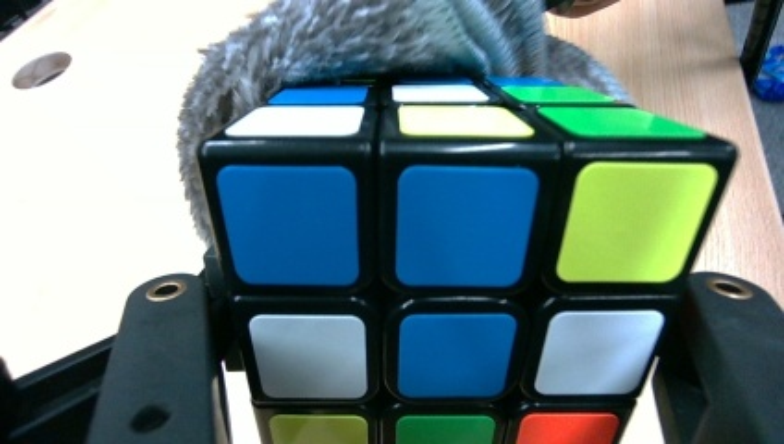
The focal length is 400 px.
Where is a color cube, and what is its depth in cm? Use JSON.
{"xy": [461, 219], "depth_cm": 5.6}
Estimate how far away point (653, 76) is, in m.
0.243
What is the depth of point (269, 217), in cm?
5.8
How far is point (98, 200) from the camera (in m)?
0.245
